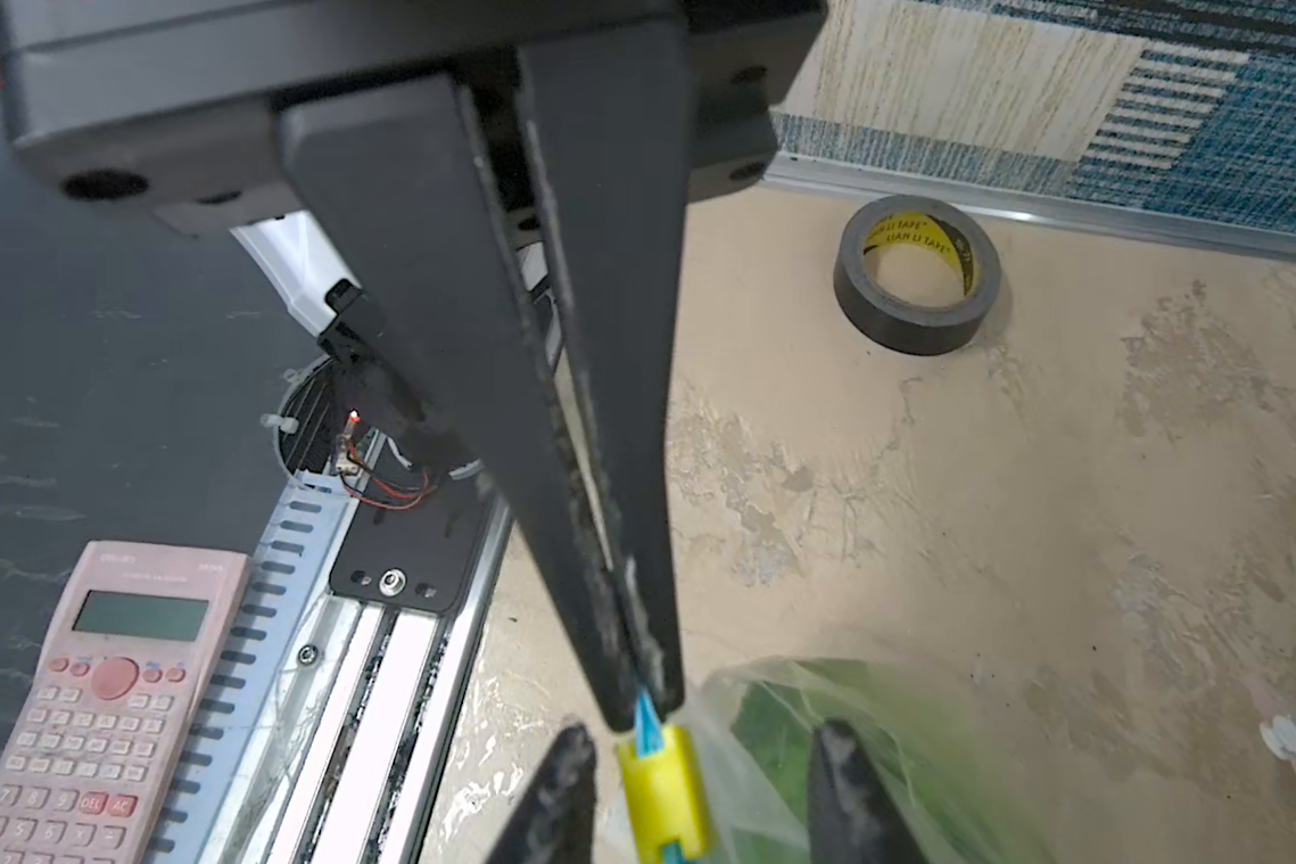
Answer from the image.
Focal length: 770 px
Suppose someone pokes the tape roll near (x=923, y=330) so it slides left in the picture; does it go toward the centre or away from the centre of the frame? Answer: Toward the centre
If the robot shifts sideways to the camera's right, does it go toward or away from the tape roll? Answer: Toward
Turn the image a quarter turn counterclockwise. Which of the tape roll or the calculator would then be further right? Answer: The calculator
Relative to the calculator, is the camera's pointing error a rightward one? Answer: Yes
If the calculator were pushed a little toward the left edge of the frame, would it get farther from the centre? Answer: Yes
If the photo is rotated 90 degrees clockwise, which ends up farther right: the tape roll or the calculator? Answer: The tape roll
